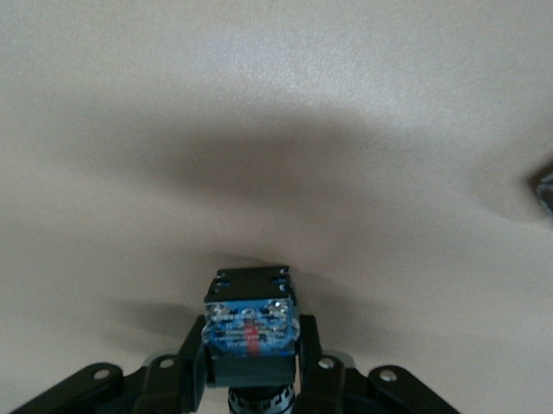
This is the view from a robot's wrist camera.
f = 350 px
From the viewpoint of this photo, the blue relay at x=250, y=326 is 131 mm away.
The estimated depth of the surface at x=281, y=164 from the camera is 142 mm.
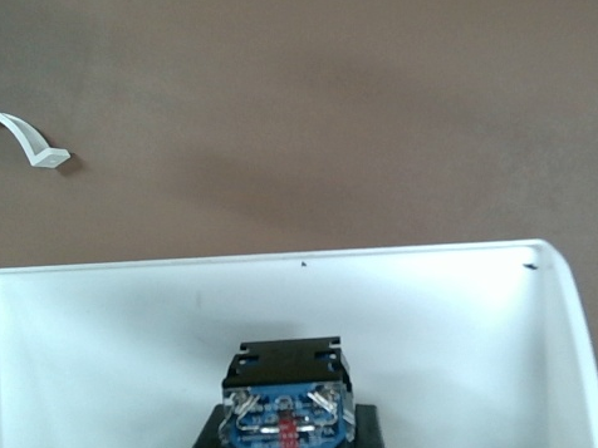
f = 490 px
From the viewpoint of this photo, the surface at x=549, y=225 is 373 mm away.
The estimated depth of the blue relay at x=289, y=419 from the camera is 133 mm.
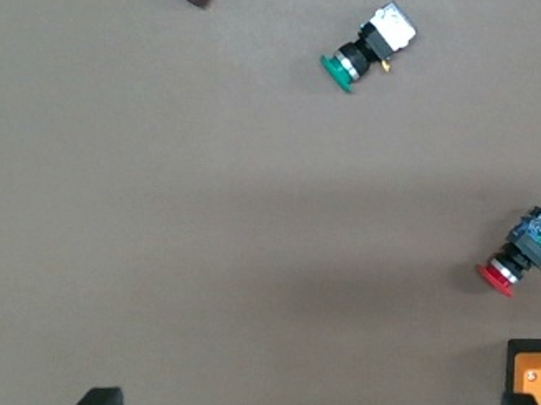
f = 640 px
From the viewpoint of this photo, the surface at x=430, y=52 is 529 mm away.
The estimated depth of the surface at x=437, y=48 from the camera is 527 mm.
